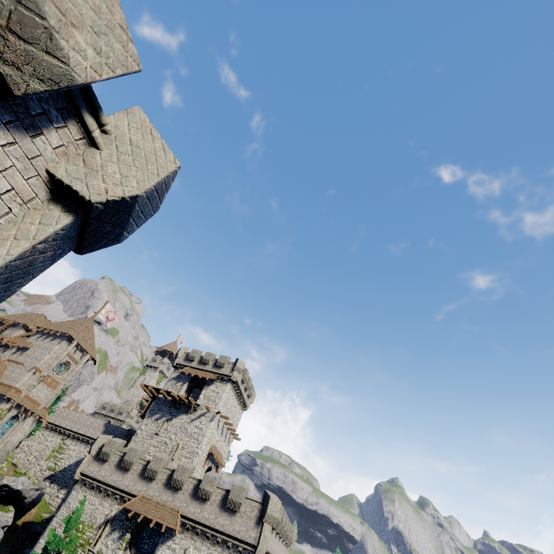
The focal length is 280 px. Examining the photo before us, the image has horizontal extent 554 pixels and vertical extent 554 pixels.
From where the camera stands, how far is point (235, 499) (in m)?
25.0

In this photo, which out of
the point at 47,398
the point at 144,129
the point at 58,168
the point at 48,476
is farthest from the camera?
the point at 48,476

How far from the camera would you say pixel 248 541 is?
23203mm

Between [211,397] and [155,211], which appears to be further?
[211,397]

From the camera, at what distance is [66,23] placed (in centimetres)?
296

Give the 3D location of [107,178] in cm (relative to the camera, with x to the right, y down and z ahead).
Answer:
(-233, -136, 382)

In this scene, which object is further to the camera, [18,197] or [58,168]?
[58,168]

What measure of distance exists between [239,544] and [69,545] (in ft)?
44.0

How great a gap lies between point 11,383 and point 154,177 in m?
45.5

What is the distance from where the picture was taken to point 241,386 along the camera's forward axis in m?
43.4

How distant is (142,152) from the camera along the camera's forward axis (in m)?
4.41

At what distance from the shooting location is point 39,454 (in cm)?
4344

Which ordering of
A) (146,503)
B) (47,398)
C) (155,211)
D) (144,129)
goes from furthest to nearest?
(47,398)
(146,503)
(155,211)
(144,129)

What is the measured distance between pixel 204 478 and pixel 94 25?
32.5 meters

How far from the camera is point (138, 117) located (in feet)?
15.5

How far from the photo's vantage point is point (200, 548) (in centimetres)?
2353

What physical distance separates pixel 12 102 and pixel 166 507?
33.1 meters

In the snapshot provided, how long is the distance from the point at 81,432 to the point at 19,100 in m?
57.5

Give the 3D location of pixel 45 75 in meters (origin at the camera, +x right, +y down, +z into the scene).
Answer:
(-2.45, -2.13, 2.94)

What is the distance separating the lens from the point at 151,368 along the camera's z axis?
79375mm

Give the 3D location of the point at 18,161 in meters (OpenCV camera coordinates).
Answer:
(-2.92, -1.30, 3.13)

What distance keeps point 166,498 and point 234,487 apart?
657 centimetres

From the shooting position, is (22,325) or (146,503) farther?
(22,325)
